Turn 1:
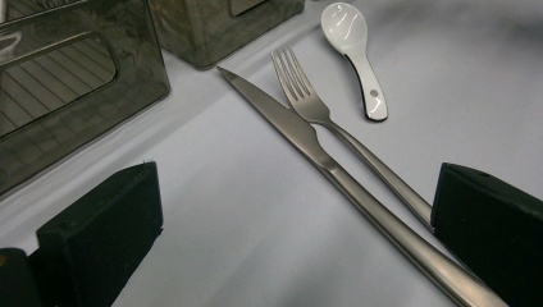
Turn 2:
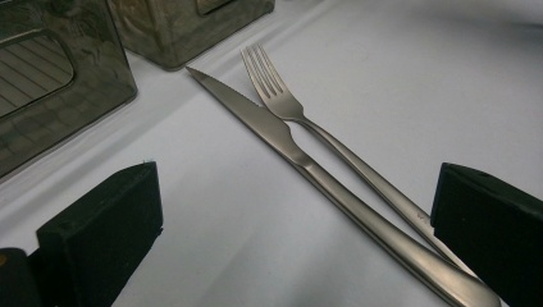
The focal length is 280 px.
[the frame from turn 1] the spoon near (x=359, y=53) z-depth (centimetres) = 23.2
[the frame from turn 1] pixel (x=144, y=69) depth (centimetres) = 17.9
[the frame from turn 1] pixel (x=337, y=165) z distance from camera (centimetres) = 16.9
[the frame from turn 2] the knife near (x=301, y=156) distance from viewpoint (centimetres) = 16.9
